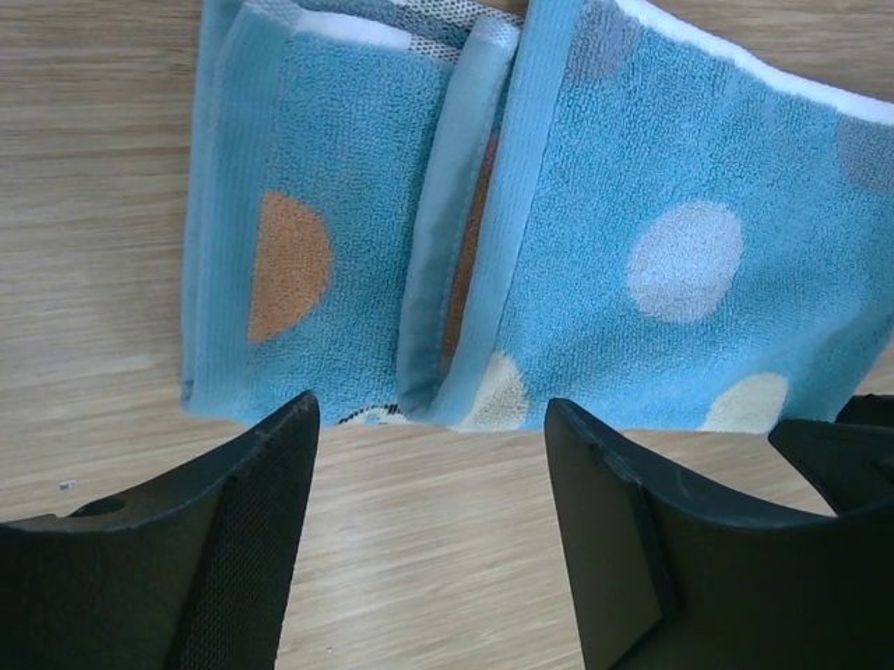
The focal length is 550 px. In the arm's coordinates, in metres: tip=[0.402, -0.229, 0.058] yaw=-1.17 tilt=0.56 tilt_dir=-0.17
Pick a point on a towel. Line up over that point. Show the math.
Towel: pixel (461, 222)
Where the gripper would land: (411, 366)
Gap right in the image ≈ 0.016 m
Gap up in the image ≈ 0.043 m
Image right, in the arm's axes = (cos(yaw), sin(yaw)) = (cos(-1.17), sin(-1.17)) = (0.390, -0.921)
Image up, in the arm's axes = (-sin(yaw), cos(yaw)) = (0.921, 0.390)
Move = gap right × image right + gap up × image up = 0.016 × (0.390, -0.921) + 0.043 × (0.921, 0.390) = (0.046, 0.002) m
Target = tip + move = (0.402, -0.229) + (0.046, 0.002) = (0.448, -0.227) m
Distance to move = √(0.046² + 0.002²) = 0.046 m
Lined up to begin with (within 0.02 m)? 0.046 ≥ 0.02, so no
